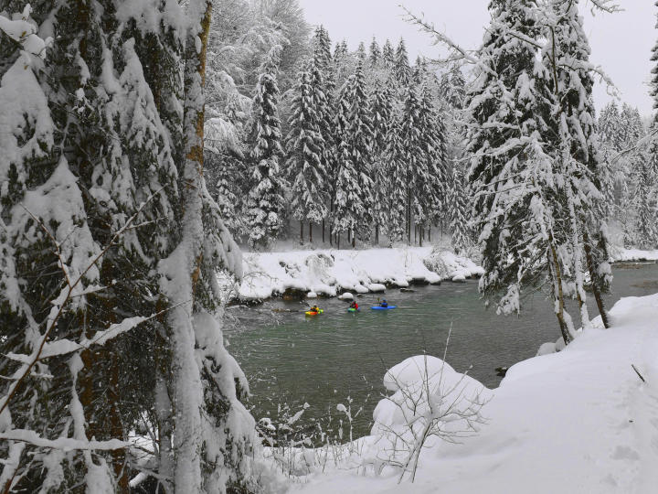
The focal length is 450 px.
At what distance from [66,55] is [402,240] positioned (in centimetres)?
4157

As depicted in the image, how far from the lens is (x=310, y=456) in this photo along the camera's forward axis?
672 cm

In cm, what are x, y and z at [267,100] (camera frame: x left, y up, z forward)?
(438, 1036, 3170)

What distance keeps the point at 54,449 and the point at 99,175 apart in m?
1.86

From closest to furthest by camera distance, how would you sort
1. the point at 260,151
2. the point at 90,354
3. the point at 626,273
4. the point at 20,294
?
the point at 20,294
the point at 90,354
the point at 260,151
the point at 626,273

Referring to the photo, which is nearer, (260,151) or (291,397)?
(291,397)

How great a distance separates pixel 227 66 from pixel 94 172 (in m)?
16.2

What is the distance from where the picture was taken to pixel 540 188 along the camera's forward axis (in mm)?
12027

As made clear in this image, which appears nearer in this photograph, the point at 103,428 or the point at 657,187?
the point at 103,428

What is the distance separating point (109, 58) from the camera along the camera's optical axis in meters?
3.25

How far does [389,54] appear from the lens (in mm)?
62781

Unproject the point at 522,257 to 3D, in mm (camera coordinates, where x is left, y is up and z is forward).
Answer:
(-5905, -321, 14001)

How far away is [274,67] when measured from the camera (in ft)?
102

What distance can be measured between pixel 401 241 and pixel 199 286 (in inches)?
1593

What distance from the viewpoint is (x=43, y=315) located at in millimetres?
3158

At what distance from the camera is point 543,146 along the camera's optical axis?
13498mm

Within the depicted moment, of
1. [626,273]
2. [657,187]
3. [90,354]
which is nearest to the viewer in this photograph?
[90,354]

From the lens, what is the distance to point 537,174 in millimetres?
12271

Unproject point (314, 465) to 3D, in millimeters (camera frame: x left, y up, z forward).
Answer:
(206, -3093, 6391)

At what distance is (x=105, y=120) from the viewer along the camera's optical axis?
10.4 feet

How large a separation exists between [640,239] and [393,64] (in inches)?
1466

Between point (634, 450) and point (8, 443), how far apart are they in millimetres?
6306

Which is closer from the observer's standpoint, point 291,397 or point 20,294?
point 20,294
